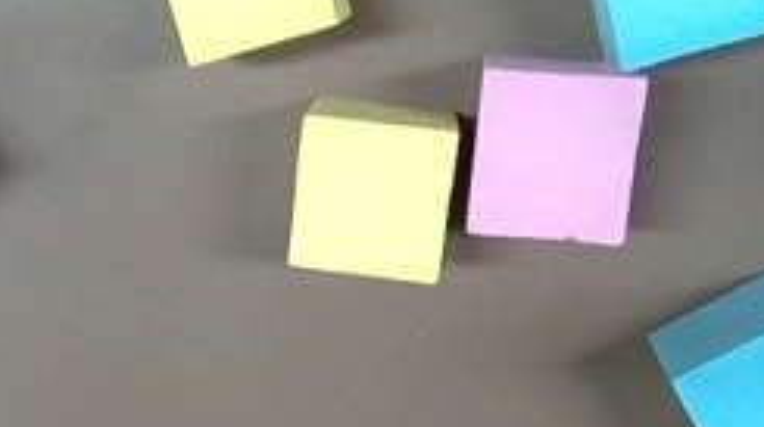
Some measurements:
camera-to-pink block distance: 45.3 cm
the pink block breadth: 6.0 cm
